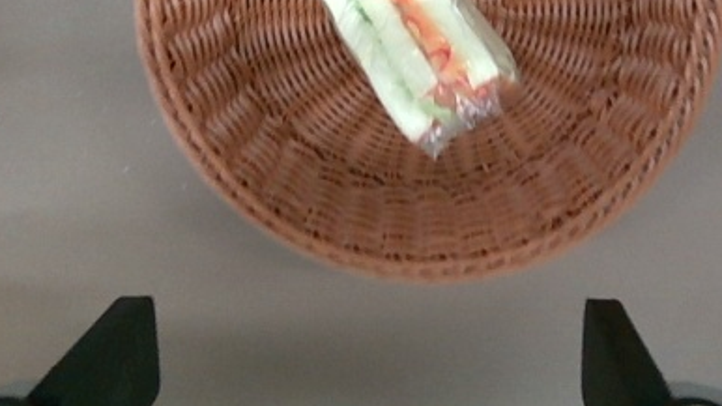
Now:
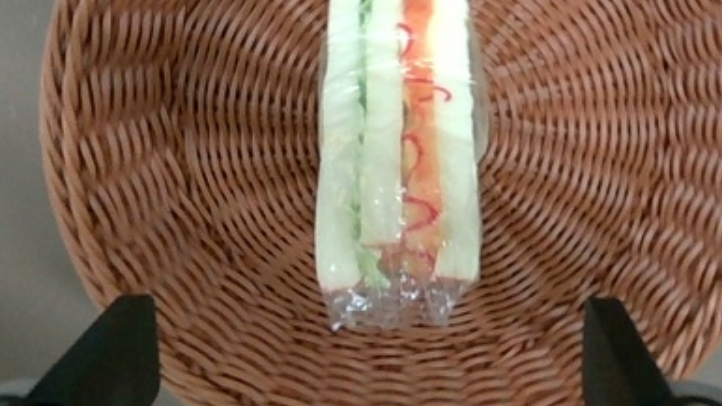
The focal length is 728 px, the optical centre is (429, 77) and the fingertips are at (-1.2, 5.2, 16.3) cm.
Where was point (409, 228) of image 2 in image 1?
[439, 71]
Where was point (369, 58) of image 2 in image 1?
out of view
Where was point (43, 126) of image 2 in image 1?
[178, 138]
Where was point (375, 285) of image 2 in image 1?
[442, 117]
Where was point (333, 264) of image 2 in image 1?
[409, 122]
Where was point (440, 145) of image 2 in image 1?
[426, 9]
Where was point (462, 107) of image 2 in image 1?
out of view
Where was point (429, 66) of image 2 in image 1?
out of view
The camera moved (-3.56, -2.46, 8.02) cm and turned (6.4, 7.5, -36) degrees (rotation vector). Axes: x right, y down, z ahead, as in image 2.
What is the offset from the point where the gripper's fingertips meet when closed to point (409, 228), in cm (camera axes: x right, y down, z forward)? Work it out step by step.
Match in image 1: (439, 71)
Lens distortion: small
Corrected for the turn = (439, 71) rotated by (-6.4, -7.5, 36) degrees = (326, 125)
Parallax in y = 125 - 228 = -103 px
Pixels from centre = 125 - 77 = 48 px
Depth = (focal length * move down - pixels from centre * move ahead) / parallax = (728 * (-2.46) - 48 * 8.02) / (-103) = (-1790.88 - 384.96) / (-103) = -2175.84 / (-103) = 21.1 cm
Right of the camera = (x - centre x) * depth / focal length = (409 - 429) * 21.1 / 728 = -0.6 cm
Down from the camera = (y - centre y) * depth / focal length = (228 - 77) * 21.1 / 728 = 4.4 cm
From the fingertips = (right, down, depth) - fingertips = (-0.6, 4.4, 21.1) - (-1.2, 5.2, 16.3) = (0.6, -0.8, 4.8) cm
Between the fingers? no
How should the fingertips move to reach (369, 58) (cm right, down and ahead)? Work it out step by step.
Match in image 1: out of view, so can't triangulate
Depth by eye ~ 24.3 cm
Right of the camera = (x - centre x) * depth / focal length = (369 - 429) * 24.3 / 728 = -2.0 cm
Down from the camera = (y - centre y) * depth / focal length = (58 - 77) * 24.3 / 728 = -0.6 cm
From the fingertips = (right, down, depth) - fingertips = (-2.0, -0.6, 24.3) - (-1.2, 5.2, 16.3) = (-0.8, -5.8, 8.0) cm
Between the fingers? no
